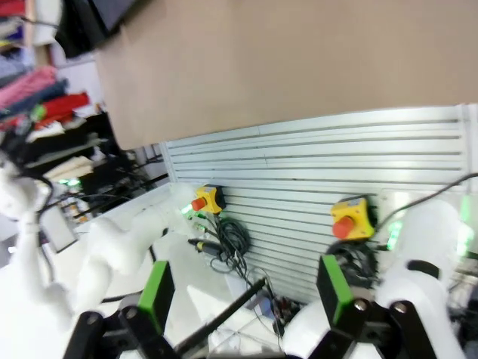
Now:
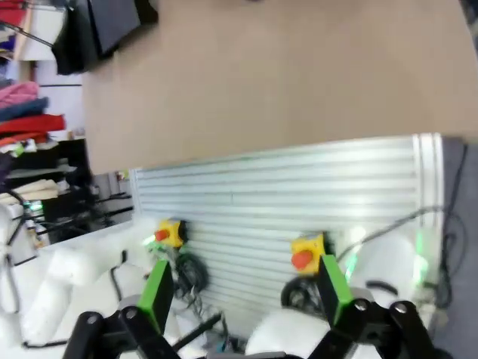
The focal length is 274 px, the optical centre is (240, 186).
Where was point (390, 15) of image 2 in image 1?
out of view
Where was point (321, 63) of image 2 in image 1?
[350, 19]
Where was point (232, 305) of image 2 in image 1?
[277, 267]
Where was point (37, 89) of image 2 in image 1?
[54, 72]
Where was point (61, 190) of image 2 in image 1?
[97, 161]
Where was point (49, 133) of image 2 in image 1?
[75, 111]
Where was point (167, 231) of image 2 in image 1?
[204, 199]
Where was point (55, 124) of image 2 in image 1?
[79, 101]
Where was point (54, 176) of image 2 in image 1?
[86, 151]
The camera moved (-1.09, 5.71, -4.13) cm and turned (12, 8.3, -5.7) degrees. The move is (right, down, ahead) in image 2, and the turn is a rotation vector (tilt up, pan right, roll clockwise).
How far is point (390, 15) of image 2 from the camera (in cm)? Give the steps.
Match in image 1: out of view, so can't triangulate
Depth by eye ≈ 32.4 cm
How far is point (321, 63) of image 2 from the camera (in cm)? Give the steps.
Match in image 1: (350, 19)
Lens distortion: too large to triangulate
Depth by eye ≈ 41.4 cm
